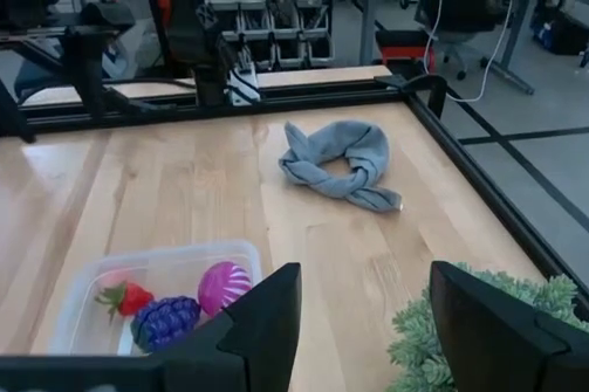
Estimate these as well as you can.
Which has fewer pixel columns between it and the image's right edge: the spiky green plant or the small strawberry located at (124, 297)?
the spiky green plant
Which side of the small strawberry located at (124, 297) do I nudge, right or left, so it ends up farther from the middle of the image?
right
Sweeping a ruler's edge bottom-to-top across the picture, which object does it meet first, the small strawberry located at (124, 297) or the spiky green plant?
the spiky green plant
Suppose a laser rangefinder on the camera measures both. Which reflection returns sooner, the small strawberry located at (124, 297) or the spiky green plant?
the spiky green plant
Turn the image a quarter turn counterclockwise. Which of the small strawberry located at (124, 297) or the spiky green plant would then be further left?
the small strawberry
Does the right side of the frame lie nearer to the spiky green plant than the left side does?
yes
